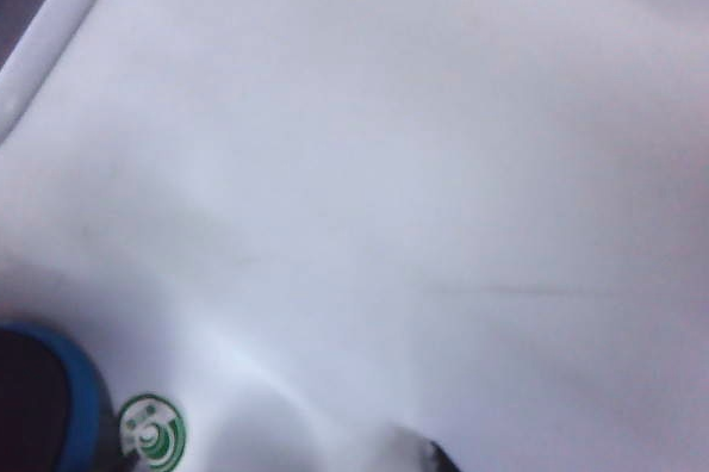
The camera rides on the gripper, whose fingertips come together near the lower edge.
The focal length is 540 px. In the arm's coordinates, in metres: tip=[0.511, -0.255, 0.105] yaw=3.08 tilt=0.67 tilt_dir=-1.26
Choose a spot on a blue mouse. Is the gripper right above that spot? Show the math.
Blue mouse: pixel (18, 438)
Spot straight below the gripper: (312, 443)
Gap right in the image ≈ -0.046 m
Gap up in the image ≈ 0.003 m
Image right, in the arm's axes = (cos(yaw), sin(yaw)) = (cos(3.08), sin(3.08)) = (-0.998, 0.062)
Image up, in the arm's axes = (-sin(yaw), cos(yaw)) = (-0.062, -0.998)
Move = gap right × image right + gap up × image up = -0.046 × (-0.998, 0.062) + 0.003 × (-0.062, -0.998) = (0.046, -0.006) m
Target = tip + move = (0.511, -0.255) + (0.046, -0.006) = (0.557, -0.261) m
Distance to move = √(0.046² + (-0.006)²) = 0.046 m
Lined up (within 0.02 m)? 0.046 ≥ 0.02, so no
